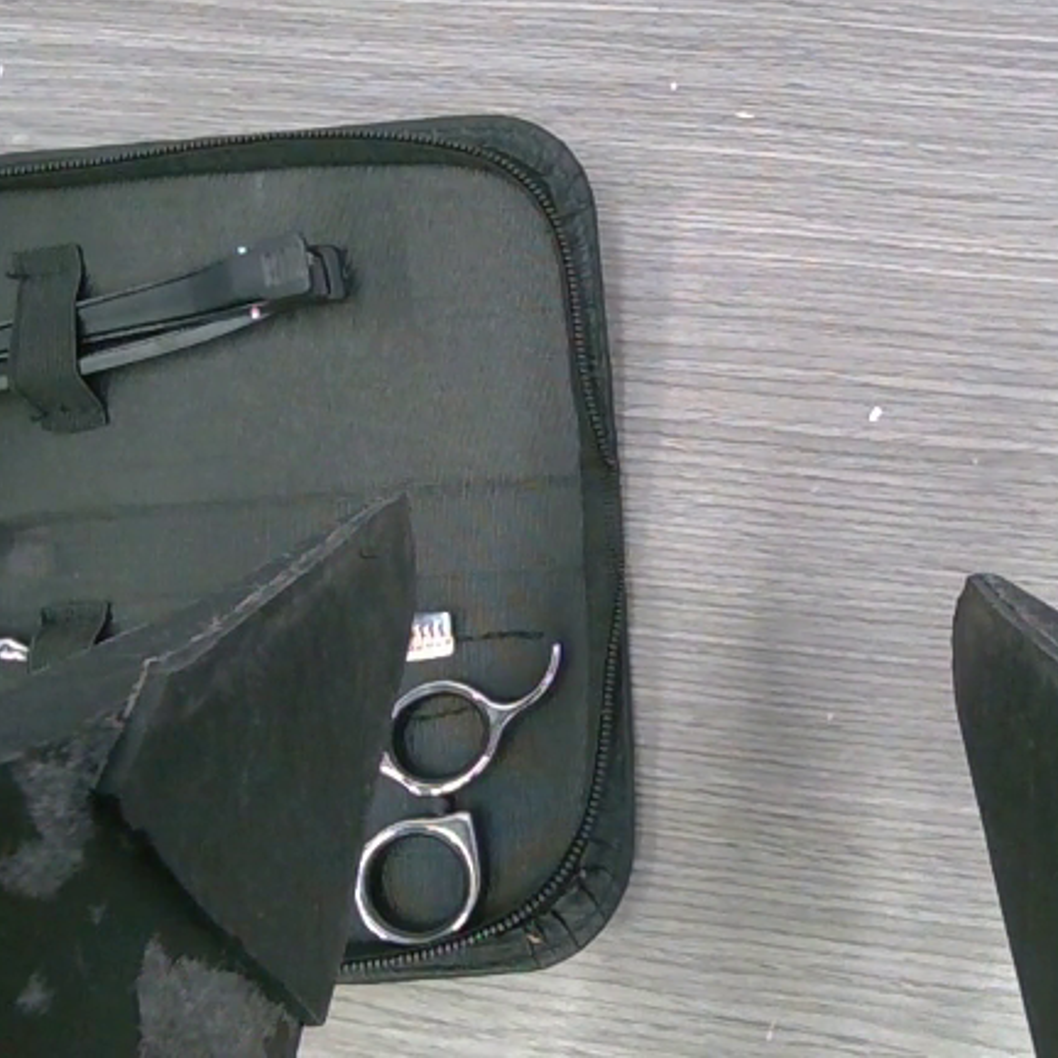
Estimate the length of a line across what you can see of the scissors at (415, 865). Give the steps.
True span ≈ 2.6 cm
Endpoints: (408, 819), (427, 944)
Span in the image = √((427 − 408)² + (944 − 819)²) = 126 px
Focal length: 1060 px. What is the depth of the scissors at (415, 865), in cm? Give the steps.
Depth = focal length × true span ÷ span in the image = 1060 × 2.6 ÷ 126 = 21.9 cm
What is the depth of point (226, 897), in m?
0.094
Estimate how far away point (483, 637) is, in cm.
24.4
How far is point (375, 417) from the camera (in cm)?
25.8
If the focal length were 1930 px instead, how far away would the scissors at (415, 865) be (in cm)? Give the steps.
Depth = focal length × true span ÷ span in the image = 1930 × 2.6 ÷ 126 = 39.8 cm
